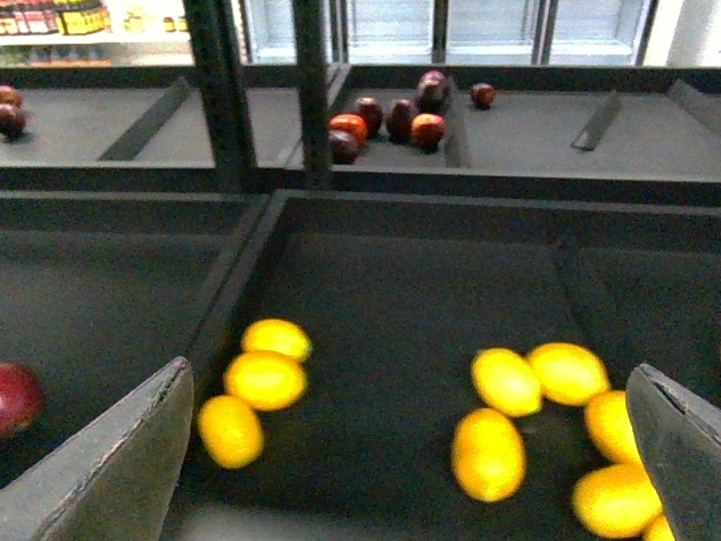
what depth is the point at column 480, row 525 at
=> 48.5 centimetres
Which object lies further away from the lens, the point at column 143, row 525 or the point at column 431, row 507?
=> the point at column 431, row 507
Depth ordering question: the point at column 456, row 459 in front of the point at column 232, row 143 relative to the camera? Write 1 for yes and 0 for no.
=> 1
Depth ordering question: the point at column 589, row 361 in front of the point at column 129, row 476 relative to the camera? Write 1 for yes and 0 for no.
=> 0
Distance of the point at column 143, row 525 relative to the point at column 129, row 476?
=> 1.2 centimetres
